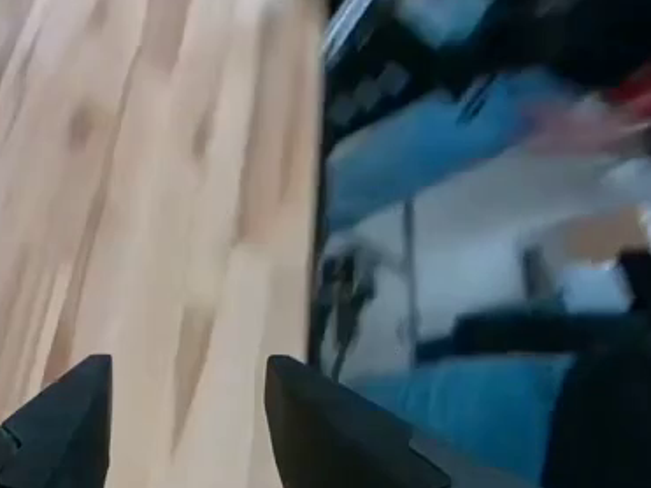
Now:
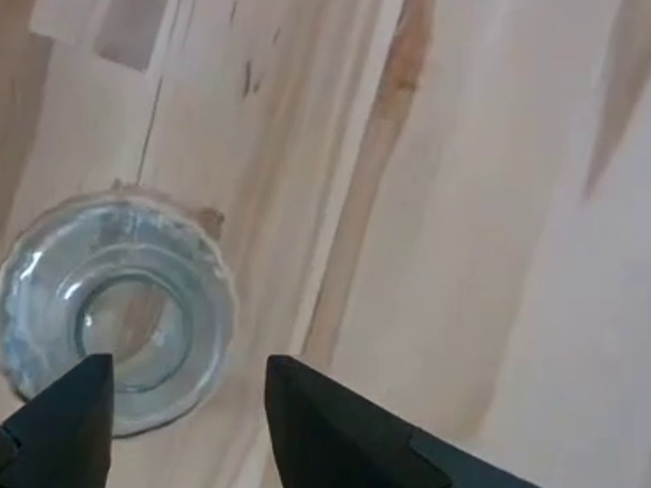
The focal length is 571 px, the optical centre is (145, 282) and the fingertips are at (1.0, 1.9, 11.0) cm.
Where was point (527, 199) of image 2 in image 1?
[136, 469]
